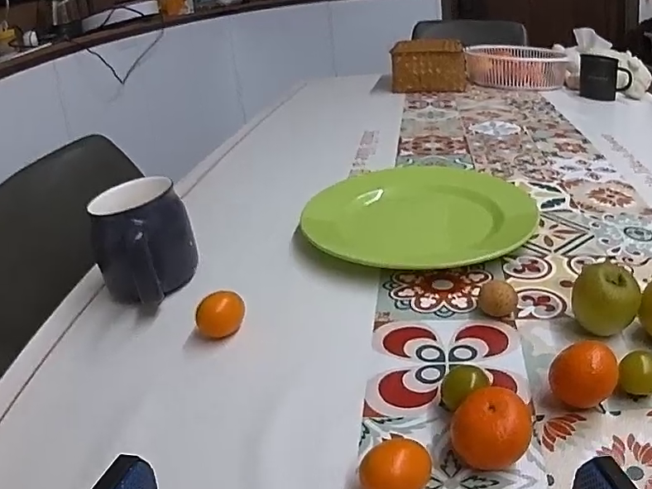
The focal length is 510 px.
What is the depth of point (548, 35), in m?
2.152
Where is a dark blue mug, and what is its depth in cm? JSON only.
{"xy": [143, 241], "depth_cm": 35.2}
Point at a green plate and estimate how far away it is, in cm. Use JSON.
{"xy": [414, 214], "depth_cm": 48.5}
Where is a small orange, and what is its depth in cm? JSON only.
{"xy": [492, 424], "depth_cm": 23.2}
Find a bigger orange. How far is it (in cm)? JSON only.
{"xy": [584, 371], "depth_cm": 25.6}
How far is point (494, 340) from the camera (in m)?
0.331
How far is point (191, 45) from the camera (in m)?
1.531
